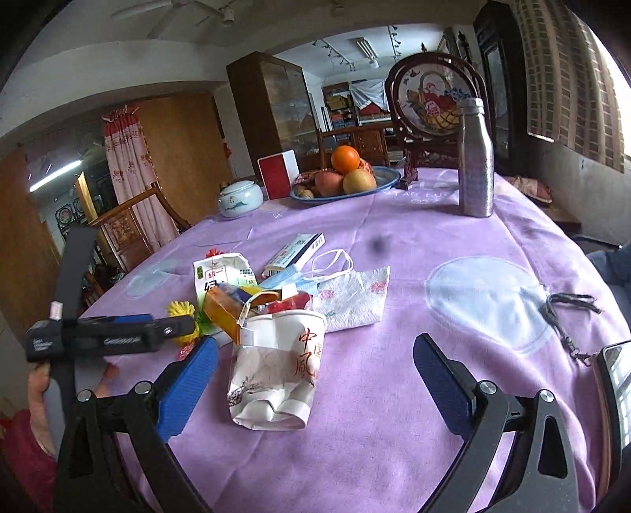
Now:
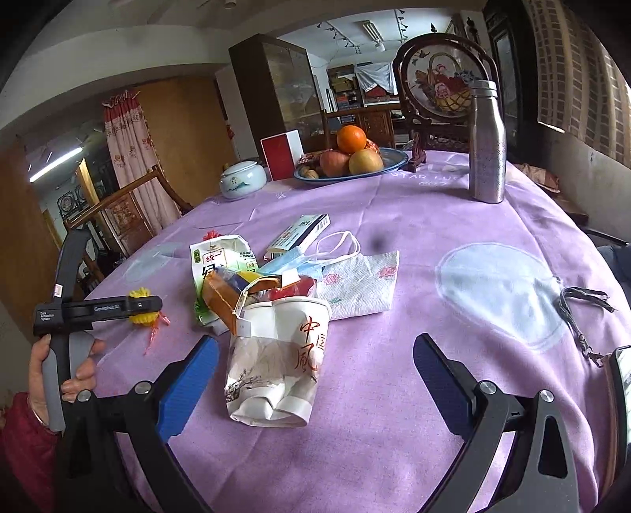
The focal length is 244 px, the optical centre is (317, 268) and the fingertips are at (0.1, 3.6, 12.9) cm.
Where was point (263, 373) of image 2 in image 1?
[264, 379]
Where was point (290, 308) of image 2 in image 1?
[290, 320]
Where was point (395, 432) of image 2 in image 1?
[387, 432]
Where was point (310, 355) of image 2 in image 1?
[308, 362]
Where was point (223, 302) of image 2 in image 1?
[226, 313]
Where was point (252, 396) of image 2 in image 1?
[255, 399]
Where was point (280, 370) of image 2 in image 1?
[280, 377]
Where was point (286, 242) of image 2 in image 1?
[283, 260]
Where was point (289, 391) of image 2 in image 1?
[289, 395]
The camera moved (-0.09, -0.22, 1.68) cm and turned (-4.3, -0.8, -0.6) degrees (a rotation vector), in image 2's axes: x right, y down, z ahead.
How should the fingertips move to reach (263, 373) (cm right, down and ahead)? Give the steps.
In image 1: (264, 379)
Lens distortion: too large to triangulate
Depth ≈ 15.1 cm
Right of the camera ≈ -3.7 cm
Down from the camera ≈ 7.0 cm
Offset = (right, down, depth) − fingertips = (-3.7, 7.0, 15.1) − (0.1, 3.6, 12.9) = (-3.8, 3.4, 2.2) cm
Between the fingers? no
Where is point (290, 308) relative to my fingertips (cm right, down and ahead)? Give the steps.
In image 1: (290, 320)
Lens distortion: small
Without the rotation = (290, 320) rotated by (4.3, 0.8, 0.6) degrees = (293, 301)
Shift in y = 301 − 308 = -7 px, too small to triangulate
Depth ≈ 16.9 cm
Right of the camera = (x − centre x) × depth / focal length = (290 − 317) × 16.9 / 244 = -1.9 cm
Down from the camera = (y − centre y) × depth / focal length = (308 − 268) × 16.9 / 244 = 2.8 cm
Offset = (right, down, depth) − fingertips = (-1.9, 2.8, 16.9) − (0.1, 3.6, 12.9) = (-2.0, -0.8, 4.0) cm
Between the fingers? no
